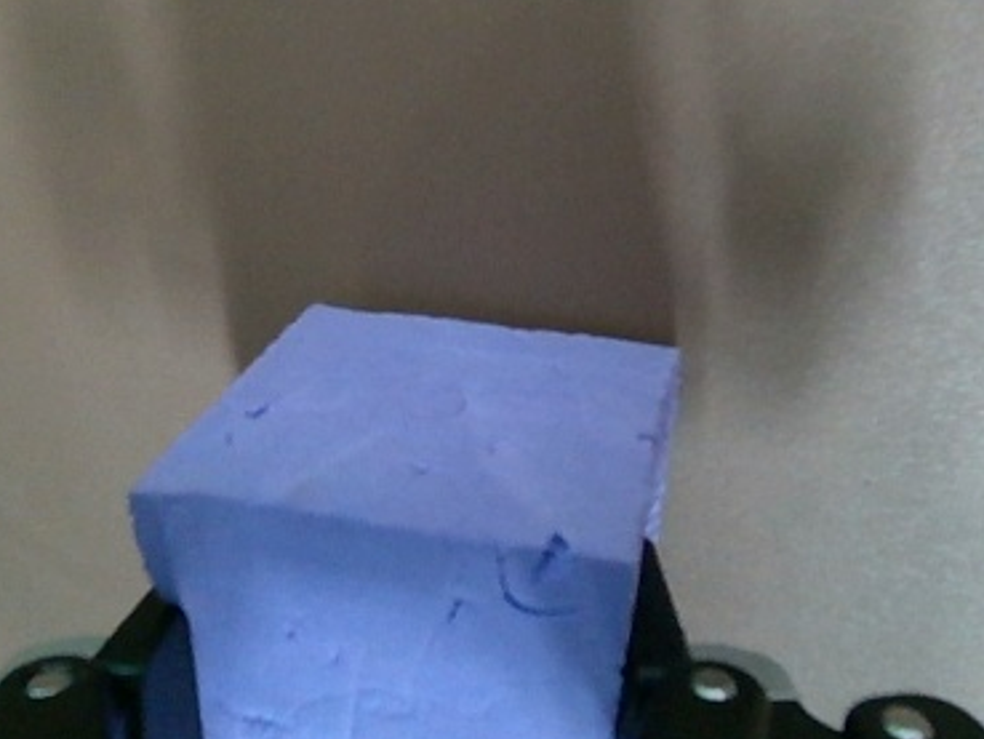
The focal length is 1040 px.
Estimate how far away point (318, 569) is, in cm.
12.1
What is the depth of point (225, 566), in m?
0.124
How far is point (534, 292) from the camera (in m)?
0.168
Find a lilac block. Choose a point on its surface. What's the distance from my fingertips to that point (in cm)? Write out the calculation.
Where the fingertips would meet: at (420, 621), depth ~ 16.4 cm
Lilac block: at (404, 518), depth ~ 11.8 cm
Forward = object depth - fingertip depth = 11.8 - 16.4 = -4.6 cm
Right of the fingertips ~ 0.1 cm
Down from the fingertips ~ -2.9 cm
Distance = sqrt(forward**2 + right**2 + down**2) = sqrt((-4.6)**2 + 0.1**2 + (-2.9)**2) = 5.4 cm
